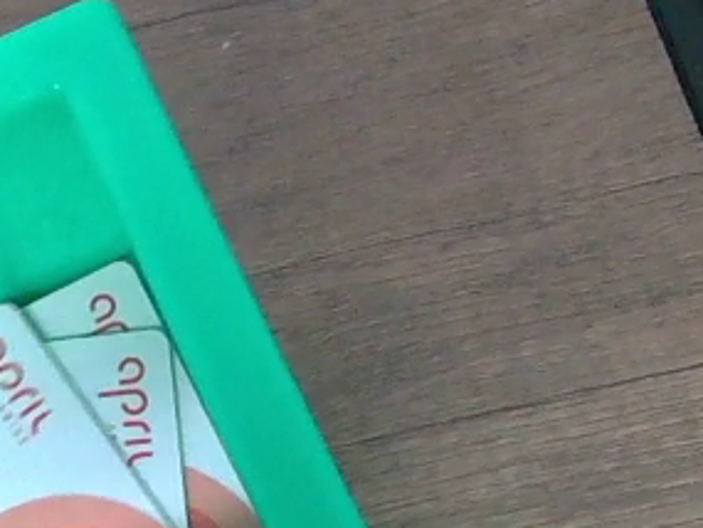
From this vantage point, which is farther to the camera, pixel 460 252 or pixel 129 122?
pixel 460 252

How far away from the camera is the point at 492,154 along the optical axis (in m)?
0.206

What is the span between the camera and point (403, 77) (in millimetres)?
209

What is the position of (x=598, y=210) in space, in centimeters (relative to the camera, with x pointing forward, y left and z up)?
(20.5, -4.9, 1.0)

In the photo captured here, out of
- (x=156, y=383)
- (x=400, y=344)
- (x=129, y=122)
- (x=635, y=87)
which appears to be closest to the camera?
(x=129, y=122)

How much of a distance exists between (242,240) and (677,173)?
9.0 centimetres

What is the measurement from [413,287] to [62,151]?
8.6 centimetres

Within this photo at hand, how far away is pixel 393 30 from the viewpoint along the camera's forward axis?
212 millimetres

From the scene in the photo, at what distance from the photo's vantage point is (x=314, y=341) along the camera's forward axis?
192mm

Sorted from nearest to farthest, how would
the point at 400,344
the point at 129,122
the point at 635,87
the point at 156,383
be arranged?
the point at 129,122 < the point at 156,383 < the point at 400,344 < the point at 635,87

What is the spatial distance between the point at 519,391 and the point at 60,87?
4.44 inches

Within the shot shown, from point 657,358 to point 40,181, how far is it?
4.92 inches

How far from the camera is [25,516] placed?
0.161m

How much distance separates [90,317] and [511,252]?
8.5 centimetres

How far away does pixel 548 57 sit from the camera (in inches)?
8.40

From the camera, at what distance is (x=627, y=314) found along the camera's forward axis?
7.86 inches

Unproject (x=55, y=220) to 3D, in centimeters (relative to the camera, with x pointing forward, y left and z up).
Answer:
(15.2, 4.8, 0.7)

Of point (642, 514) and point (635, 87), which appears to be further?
point (635, 87)

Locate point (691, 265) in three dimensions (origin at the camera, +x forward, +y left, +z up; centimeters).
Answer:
(20.4, -6.7, -0.1)

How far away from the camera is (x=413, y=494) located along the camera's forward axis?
0.608 feet

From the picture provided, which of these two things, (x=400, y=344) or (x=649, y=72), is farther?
(x=649, y=72)

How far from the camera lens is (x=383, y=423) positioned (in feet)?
0.619

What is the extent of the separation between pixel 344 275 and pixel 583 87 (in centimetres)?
6.5
